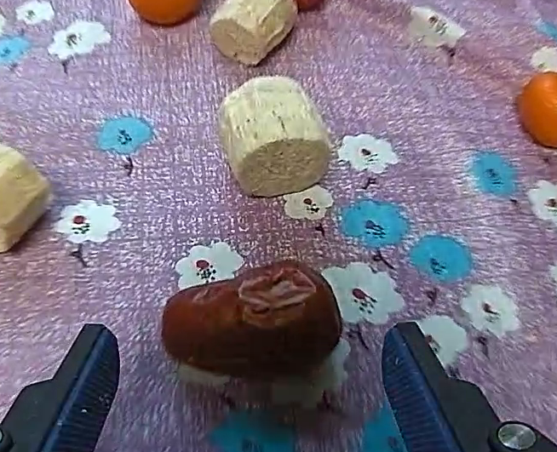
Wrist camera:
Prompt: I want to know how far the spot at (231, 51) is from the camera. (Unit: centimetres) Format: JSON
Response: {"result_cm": 20.5}

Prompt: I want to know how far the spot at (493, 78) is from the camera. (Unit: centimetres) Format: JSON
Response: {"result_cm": 21.8}

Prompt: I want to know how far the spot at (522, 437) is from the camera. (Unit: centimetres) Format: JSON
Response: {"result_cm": 7.7}

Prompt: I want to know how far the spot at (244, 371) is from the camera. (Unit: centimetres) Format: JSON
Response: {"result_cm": 13.6}

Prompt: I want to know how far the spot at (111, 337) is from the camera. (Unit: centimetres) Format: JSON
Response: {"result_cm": 11.1}

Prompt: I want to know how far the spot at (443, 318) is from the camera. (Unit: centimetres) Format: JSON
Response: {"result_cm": 16.2}

